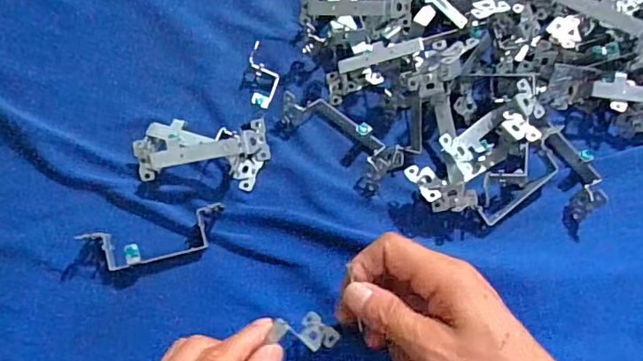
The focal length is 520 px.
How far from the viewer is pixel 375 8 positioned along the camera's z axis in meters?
0.440

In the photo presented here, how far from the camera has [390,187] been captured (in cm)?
41.1

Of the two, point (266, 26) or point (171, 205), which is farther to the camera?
point (266, 26)

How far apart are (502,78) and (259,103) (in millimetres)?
207

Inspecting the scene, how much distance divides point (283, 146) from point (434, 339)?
21.1 centimetres

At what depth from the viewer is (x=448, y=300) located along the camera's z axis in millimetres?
279

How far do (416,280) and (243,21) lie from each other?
0.313 meters

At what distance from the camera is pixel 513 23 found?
0.426m

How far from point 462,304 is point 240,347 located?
0.128 meters

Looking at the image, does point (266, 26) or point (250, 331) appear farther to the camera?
point (266, 26)

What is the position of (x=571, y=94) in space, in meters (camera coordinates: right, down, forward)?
(0.210, -0.073, 0.437)

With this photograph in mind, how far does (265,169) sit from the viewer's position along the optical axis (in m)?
0.421

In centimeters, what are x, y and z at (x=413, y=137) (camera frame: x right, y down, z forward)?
(7.5, -3.5, 42.6)

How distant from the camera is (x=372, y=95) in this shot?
1.489 feet

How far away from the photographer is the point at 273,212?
1.331 ft

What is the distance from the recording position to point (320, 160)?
0.426 metres

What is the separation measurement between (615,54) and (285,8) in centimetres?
28.5

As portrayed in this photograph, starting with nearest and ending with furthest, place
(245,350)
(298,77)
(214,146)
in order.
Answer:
(245,350)
(214,146)
(298,77)

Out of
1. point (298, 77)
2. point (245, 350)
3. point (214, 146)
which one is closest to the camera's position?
point (245, 350)

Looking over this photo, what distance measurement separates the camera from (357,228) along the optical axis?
0.397 metres

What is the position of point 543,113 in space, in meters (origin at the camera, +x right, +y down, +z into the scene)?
(0.174, -0.053, 0.408)

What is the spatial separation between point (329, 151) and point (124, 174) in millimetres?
167
